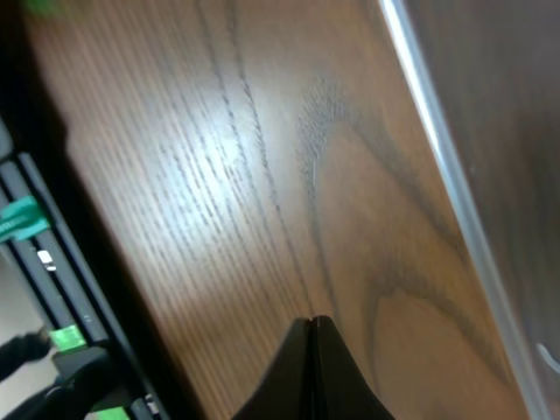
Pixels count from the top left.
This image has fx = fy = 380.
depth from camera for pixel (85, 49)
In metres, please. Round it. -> approximately 0.22 metres
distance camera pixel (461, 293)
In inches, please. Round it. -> approximately 8 inches
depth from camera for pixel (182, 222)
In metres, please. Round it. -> approximately 0.23 metres
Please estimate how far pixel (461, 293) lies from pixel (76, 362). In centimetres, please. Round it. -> approximately 24 centimetres
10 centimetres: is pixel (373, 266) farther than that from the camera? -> yes
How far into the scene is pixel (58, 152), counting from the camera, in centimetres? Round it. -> approximately 24 centimetres
